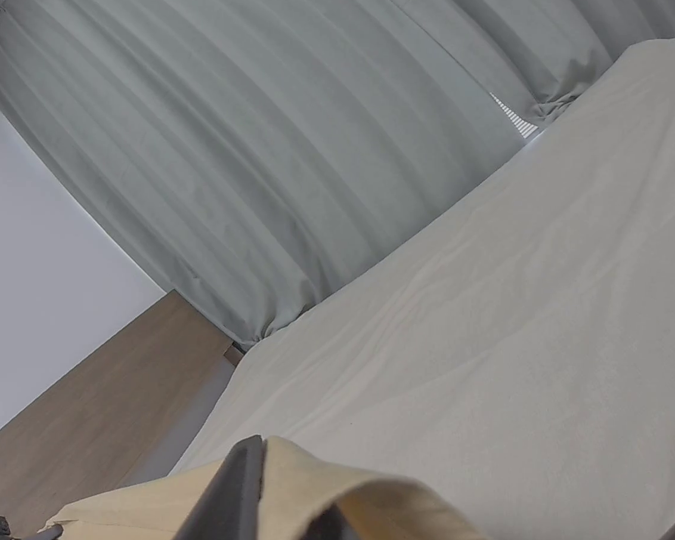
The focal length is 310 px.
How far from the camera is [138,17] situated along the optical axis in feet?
2.734

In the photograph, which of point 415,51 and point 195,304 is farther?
point 195,304

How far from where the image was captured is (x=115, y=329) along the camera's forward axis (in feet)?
3.468

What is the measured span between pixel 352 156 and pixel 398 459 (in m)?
0.897

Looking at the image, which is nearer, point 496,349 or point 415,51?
point 496,349

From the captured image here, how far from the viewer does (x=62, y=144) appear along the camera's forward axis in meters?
1.074

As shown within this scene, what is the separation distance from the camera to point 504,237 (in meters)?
0.616

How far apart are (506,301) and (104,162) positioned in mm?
1545

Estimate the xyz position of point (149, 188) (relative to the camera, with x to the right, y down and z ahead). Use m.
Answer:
(-0.806, -0.368, 1.168)

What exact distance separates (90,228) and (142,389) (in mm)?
883

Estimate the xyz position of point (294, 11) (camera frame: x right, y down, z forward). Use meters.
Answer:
(-0.092, -0.828, 0.819)

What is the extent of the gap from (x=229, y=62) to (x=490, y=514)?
1.262 metres

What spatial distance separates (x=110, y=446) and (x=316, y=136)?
1.244 meters

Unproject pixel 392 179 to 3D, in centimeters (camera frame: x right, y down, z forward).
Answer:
(18.9, -30.1, 103.8)

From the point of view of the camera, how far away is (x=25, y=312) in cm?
78.5

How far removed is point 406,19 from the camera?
0.802 metres

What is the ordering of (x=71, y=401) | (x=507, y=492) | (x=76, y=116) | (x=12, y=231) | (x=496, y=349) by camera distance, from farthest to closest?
(x=76, y=116), (x=12, y=231), (x=71, y=401), (x=496, y=349), (x=507, y=492)

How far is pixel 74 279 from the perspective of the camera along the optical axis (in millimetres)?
1023

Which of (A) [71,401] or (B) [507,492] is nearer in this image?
(B) [507,492]

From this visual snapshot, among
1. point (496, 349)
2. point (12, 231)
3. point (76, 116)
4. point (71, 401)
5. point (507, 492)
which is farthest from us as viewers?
point (76, 116)

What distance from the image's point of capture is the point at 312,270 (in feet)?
4.004

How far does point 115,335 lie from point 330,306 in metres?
0.847

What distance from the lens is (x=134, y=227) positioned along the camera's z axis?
48.32 inches
